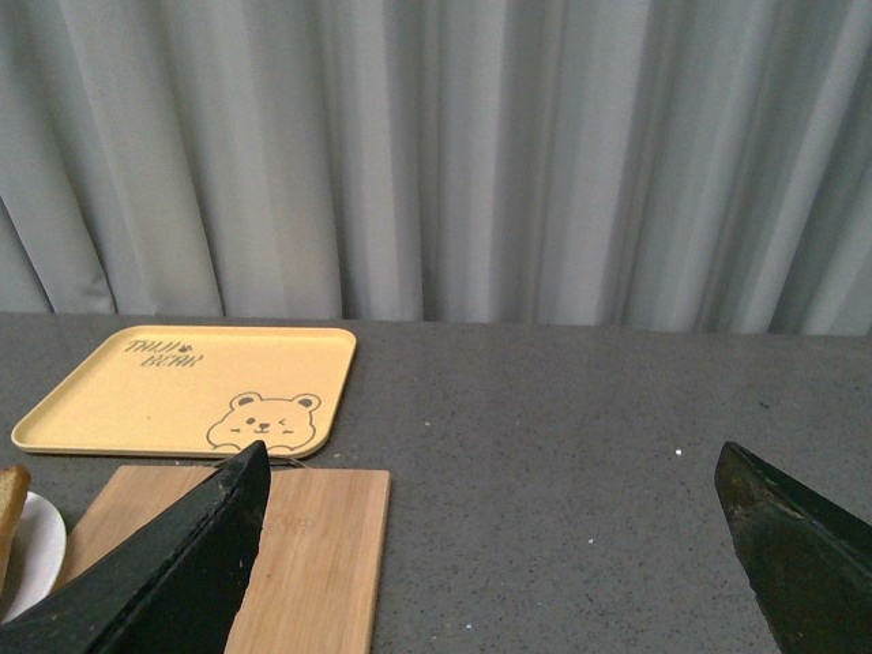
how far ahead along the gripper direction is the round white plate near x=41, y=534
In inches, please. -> The round white plate near x=41, y=534 is 7.6 inches ahead.
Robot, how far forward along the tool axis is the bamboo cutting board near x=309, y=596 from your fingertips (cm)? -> 14.8 centimetres in the pointing direction.
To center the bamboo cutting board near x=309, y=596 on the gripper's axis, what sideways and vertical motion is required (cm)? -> You'd move 9.3 centimetres to the left and 26.2 centimetres down.
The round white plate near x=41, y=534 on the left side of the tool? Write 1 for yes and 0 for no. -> 1
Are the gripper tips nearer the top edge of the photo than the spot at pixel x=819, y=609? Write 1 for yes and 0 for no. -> 1.
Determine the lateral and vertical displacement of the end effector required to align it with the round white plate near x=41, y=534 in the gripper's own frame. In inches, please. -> Aligning the claw with the round white plate near x=41, y=534 in the gripper frame takes 11.9 inches to the left and 10.2 inches down.
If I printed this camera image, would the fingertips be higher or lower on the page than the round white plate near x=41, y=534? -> The fingertips are higher in the camera image.
